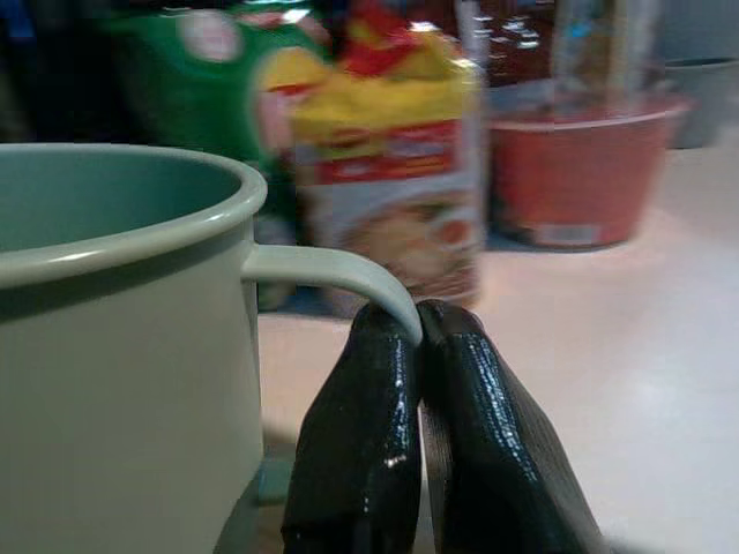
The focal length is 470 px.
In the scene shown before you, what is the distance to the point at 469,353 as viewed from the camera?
0.241 feet

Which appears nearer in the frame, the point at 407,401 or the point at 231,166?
the point at 407,401

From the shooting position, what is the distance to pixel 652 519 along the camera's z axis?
0.14 meters

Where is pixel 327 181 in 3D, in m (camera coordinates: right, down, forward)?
(-0.022, -0.045, 0.225)

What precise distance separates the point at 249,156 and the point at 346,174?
6.0cm

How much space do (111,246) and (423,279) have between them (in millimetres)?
191

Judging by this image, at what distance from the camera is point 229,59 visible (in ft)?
0.78

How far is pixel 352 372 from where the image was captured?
71 mm

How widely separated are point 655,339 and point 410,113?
15.5cm

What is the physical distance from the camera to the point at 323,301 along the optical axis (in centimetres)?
28.7

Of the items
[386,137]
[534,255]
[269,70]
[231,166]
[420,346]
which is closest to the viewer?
[420,346]

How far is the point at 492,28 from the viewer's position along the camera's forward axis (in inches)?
13.71

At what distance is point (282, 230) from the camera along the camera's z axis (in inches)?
10.39

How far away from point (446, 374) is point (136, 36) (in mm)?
227

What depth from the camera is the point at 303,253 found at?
0.09m

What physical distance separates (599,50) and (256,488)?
46.0 centimetres

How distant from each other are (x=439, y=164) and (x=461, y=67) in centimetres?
4.2

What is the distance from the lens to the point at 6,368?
0.202 feet

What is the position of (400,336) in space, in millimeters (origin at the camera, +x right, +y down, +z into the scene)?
(4, 10, 78)

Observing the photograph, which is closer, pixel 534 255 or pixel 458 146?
pixel 458 146

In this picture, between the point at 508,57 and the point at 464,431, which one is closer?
the point at 464,431

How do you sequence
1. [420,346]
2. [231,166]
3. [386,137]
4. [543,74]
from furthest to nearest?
[543,74] → [386,137] → [231,166] → [420,346]

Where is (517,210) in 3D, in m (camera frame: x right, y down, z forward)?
(0.097, -0.044, 0.317)
